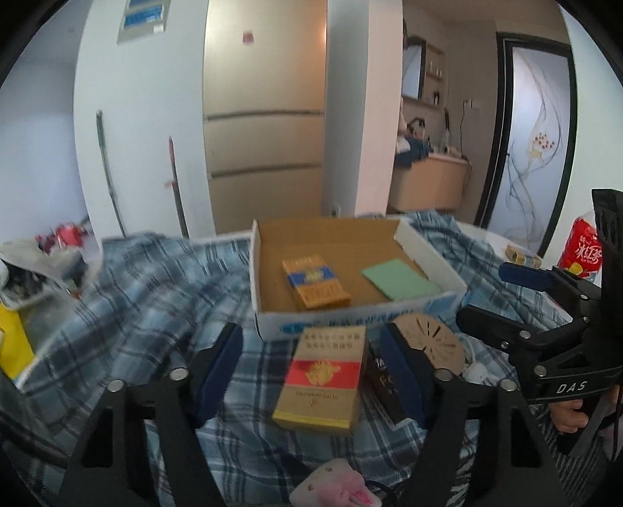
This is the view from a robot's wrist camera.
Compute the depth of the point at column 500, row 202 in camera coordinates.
Along the camera's viewing axis, the point at column 500, row 202 is 148.8 cm out.
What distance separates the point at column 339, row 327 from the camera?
From where the picture was taken, the point at column 339, row 327 is about 19.4 cm away.
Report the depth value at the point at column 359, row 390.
Along the camera's viewing axis, the point at column 359, row 390 is 15.0 cm out.
